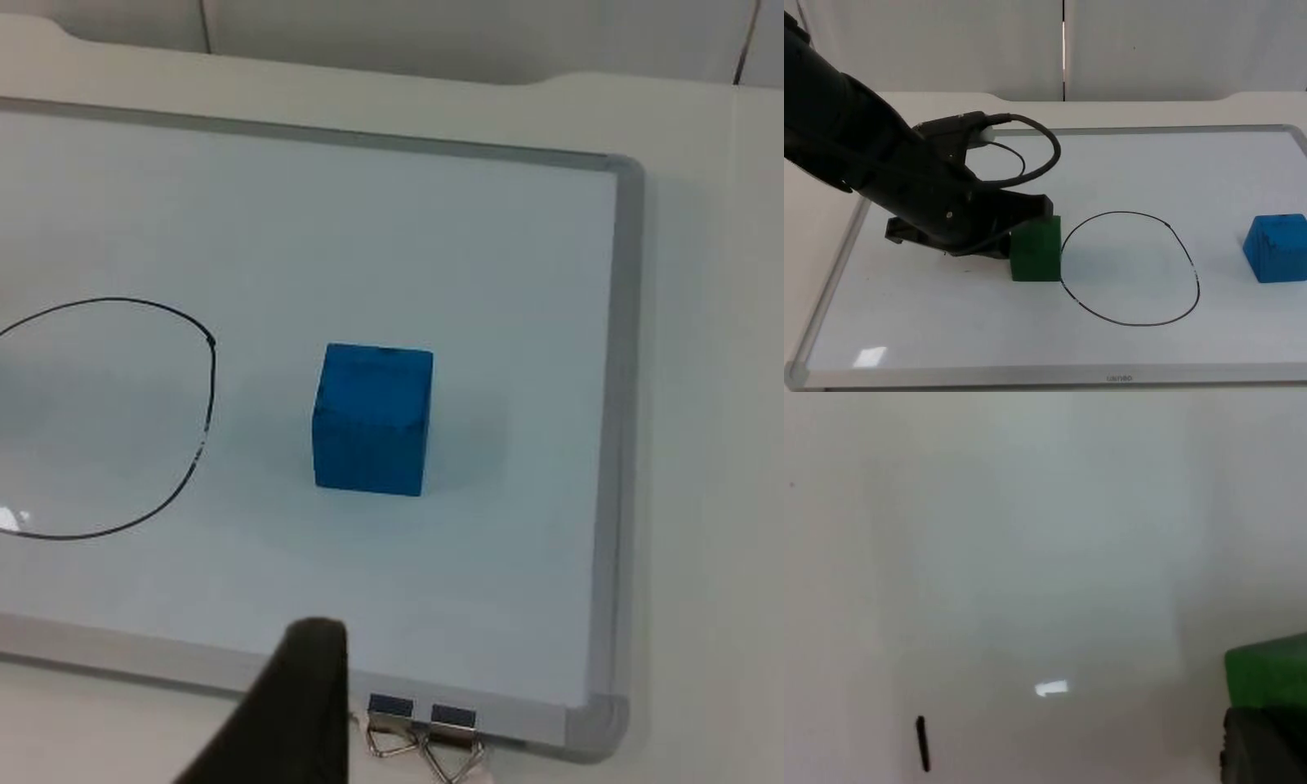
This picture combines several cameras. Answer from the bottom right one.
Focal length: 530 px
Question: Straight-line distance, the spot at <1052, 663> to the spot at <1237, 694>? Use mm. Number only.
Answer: 49

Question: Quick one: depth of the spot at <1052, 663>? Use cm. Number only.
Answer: 13.5

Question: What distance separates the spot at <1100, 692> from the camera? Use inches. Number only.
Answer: 5.4

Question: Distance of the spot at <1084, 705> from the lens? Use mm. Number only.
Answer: 136

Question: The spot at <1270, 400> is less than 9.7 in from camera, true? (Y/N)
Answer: Y

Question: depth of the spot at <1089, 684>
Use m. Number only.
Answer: 0.137

